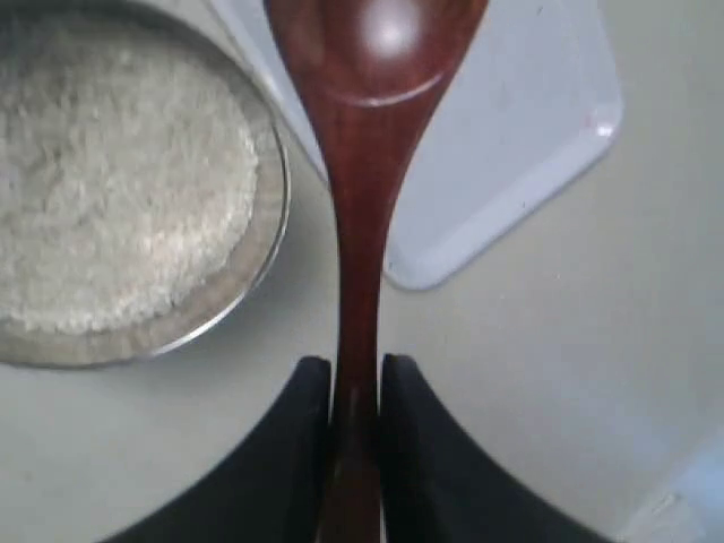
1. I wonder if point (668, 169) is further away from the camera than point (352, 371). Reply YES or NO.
YES
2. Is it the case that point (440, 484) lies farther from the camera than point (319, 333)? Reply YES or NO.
NO
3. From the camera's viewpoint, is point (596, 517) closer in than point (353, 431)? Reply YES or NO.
NO
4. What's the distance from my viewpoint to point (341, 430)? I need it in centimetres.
10.2 centimetres
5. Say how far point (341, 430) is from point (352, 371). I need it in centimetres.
1.1 centimetres
